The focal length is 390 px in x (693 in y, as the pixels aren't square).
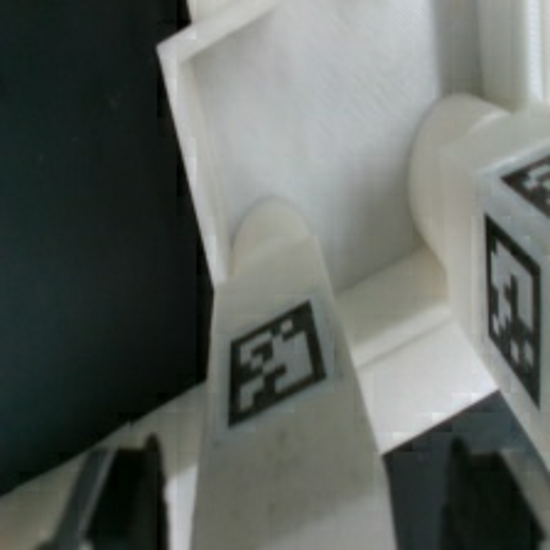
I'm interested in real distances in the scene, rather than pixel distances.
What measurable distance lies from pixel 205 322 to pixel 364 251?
0.209 ft

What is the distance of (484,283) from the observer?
0.103 metres

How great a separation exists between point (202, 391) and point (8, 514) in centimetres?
8.1

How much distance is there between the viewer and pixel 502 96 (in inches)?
4.97

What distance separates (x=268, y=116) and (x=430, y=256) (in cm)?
6.7

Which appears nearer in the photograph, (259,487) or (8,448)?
(259,487)

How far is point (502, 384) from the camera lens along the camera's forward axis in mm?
101

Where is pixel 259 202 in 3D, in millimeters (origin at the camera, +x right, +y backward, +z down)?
(-7, -142, -14)

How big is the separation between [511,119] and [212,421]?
0.313 feet

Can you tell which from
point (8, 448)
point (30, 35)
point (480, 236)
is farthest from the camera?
point (8, 448)

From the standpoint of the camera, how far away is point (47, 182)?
0.135 m

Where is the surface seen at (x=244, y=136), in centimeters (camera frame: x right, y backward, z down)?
(-1.2, -13.7, -2.7)

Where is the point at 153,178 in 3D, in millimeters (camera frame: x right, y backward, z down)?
(-44, -137, -18)

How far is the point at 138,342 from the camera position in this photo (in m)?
0.150

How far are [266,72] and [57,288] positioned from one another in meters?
0.088

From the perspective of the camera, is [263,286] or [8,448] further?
[8,448]

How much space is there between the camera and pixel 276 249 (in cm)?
11.9

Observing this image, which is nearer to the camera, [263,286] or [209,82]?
[263,286]

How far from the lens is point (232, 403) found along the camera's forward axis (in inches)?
3.19

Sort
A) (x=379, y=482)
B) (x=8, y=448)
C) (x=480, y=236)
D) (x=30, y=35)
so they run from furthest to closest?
1. (x=8, y=448)
2. (x=30, y=35)
3. (x=480, y=236)
4. (x=379, y=482)

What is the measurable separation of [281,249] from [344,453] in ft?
0.190

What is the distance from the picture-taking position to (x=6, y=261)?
0.139m

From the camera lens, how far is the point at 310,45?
13.2cm
